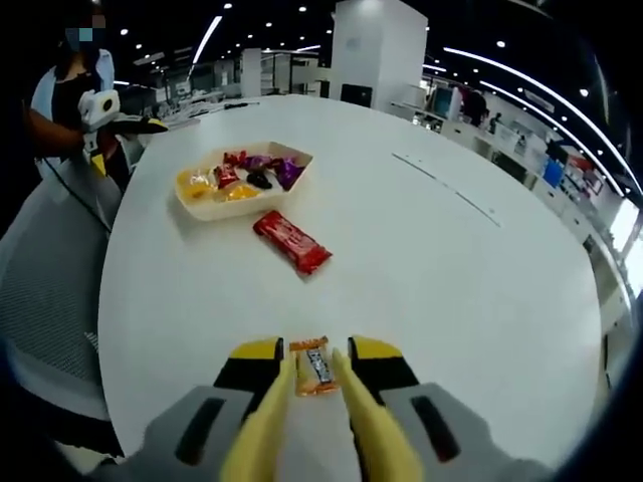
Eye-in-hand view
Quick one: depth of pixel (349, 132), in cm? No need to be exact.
55 centimeters
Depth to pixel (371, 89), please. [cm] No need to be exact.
216 centimeters
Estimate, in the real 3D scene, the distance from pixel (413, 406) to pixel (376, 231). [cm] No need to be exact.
20 centimeters
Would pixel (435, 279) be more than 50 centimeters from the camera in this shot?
nope
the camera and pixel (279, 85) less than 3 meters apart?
nope
